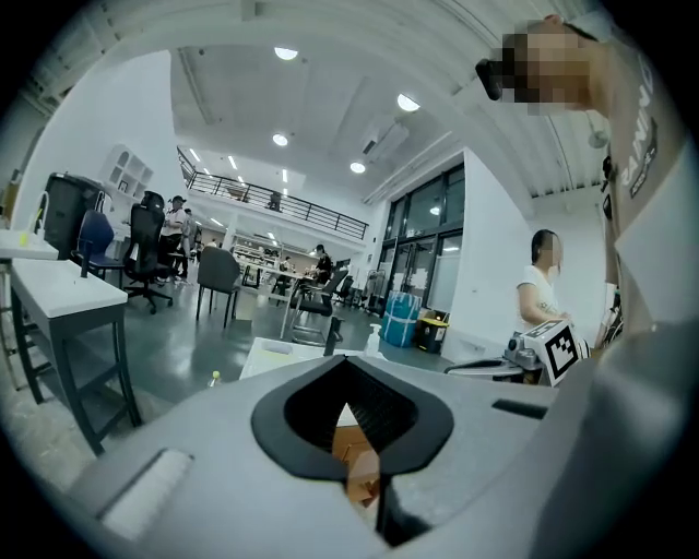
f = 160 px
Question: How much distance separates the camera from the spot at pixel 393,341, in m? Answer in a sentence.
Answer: The distance between the camera and the spot at pixel 393,341 comes out to 2.61 metres.

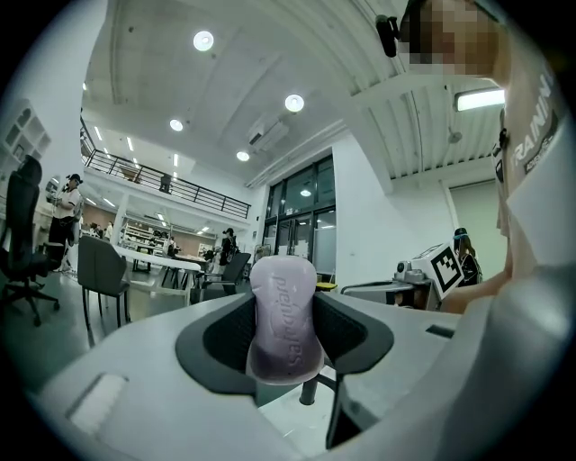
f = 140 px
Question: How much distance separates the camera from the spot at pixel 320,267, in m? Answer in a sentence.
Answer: The distance between the camera and the spot at pixel 320,267 comes out to 3.51 metres.

